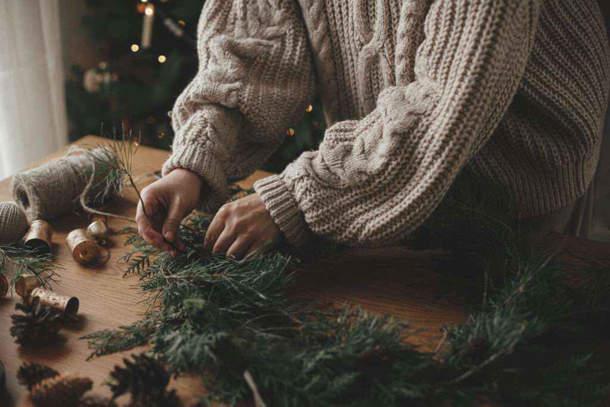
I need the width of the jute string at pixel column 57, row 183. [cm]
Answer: I'd say 7.3 cm.
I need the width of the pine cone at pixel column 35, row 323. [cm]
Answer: I'd say 4.9 cm.
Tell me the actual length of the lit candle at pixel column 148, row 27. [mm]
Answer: My estimate is 110 mm.
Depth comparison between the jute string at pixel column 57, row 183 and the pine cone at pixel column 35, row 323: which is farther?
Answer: The jute string is the farther one.
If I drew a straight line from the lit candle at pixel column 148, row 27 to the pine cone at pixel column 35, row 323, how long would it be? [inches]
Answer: About 40.4 in.
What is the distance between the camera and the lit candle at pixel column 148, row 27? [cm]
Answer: I'd estimate 142.1 cm.
